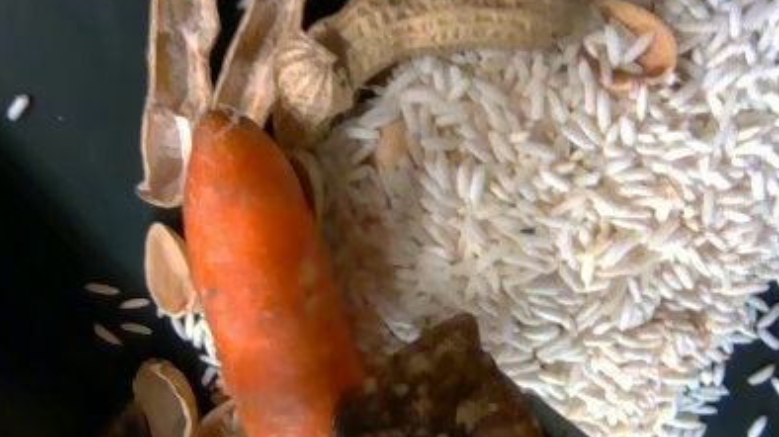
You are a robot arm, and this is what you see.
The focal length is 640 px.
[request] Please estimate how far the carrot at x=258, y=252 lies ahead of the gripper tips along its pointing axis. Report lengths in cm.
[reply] ~1.2 cm
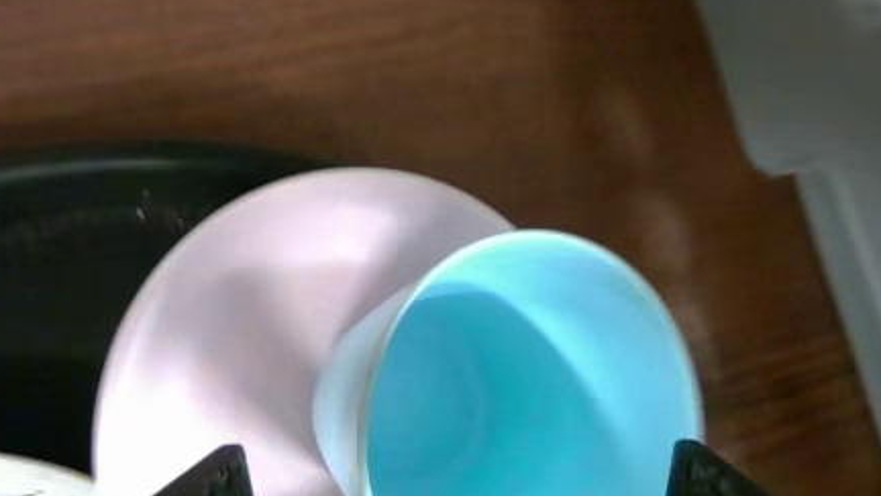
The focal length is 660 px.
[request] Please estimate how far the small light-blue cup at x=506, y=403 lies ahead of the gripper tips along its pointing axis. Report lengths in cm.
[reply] ~8.3 cm
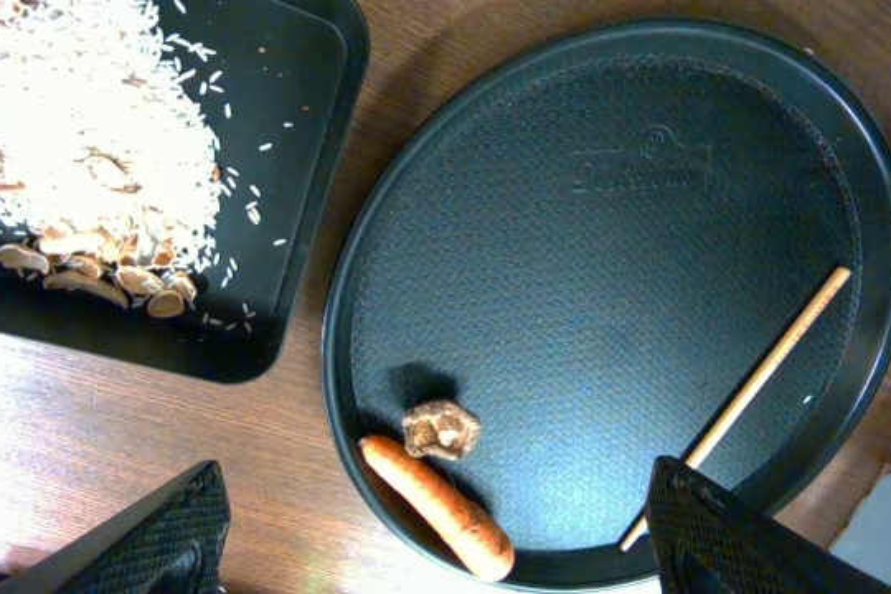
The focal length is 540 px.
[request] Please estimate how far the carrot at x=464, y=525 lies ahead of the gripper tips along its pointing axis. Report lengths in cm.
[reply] ~16.2 cm
